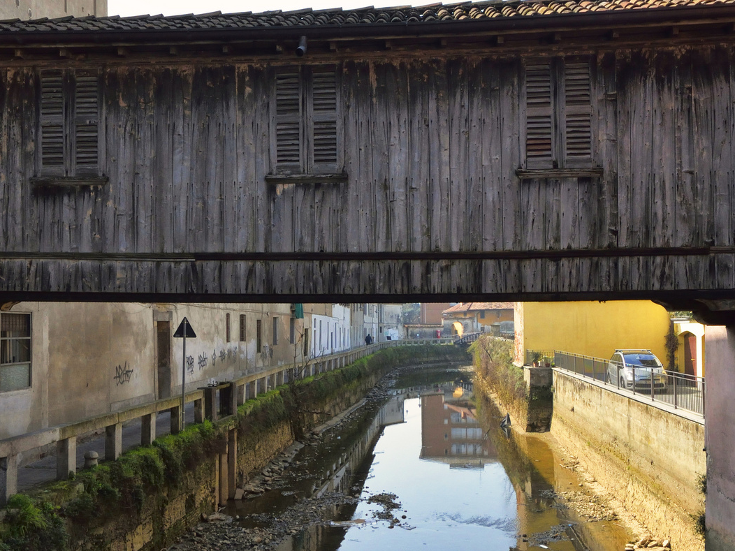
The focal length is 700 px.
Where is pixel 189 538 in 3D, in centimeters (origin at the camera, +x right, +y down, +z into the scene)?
(-312, 461, 1195)

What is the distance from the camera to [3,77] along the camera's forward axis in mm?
8399

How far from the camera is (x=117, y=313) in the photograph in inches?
600

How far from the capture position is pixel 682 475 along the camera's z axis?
40.0 ft

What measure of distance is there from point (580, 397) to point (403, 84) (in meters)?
15.8

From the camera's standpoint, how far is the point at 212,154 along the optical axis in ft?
27.4

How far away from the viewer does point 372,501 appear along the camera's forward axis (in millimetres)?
16831

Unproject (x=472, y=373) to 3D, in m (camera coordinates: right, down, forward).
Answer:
(8.43, 7.89, 56.14)

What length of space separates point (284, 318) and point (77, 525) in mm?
22626

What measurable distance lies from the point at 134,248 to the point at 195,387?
480 inches

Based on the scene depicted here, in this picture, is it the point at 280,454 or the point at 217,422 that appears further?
the point at 280,454

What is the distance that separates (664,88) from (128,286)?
21.3 ft

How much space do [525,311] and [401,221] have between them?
23048mm

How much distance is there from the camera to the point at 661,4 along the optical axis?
25.4 ft

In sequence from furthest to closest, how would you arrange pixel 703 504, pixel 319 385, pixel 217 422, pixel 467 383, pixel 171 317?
pixel 467 383
pixel 319 385
pixel 171 317
pixel 217 422
pixel 703 504

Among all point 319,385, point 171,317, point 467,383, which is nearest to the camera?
point 171,317

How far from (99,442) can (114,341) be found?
2.88 meters

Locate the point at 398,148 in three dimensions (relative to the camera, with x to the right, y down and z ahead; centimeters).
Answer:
(36, -148, 825)

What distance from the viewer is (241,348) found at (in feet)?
80.6

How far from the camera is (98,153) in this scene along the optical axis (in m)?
8.38

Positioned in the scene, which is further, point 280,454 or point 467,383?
point 467,383

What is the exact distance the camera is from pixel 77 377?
13.2 meters

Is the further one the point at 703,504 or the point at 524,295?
the point at 703,504
